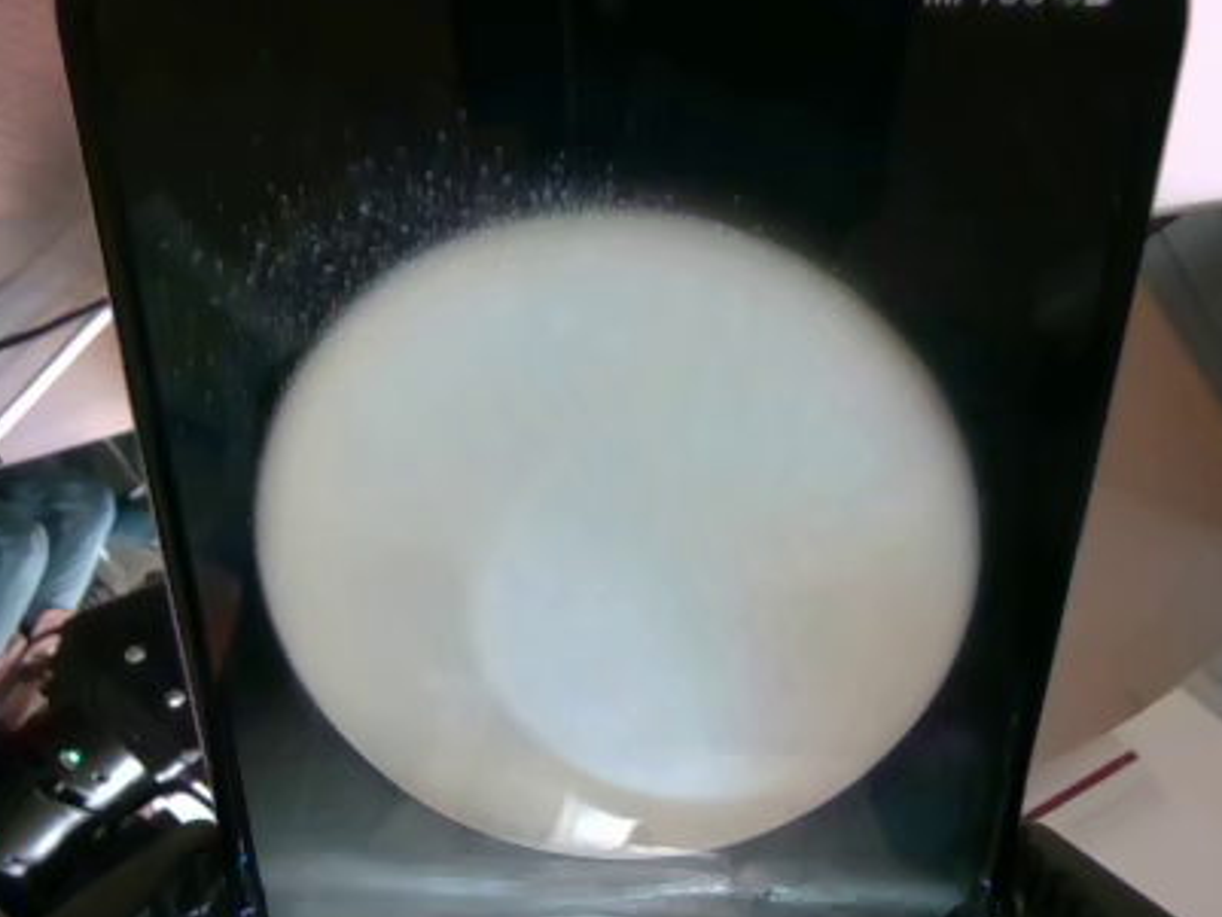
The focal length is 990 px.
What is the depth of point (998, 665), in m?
0.081
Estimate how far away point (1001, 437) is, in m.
0.073
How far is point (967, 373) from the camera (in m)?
0.071
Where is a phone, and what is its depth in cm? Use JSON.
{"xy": [900, 126], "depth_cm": 6.5}
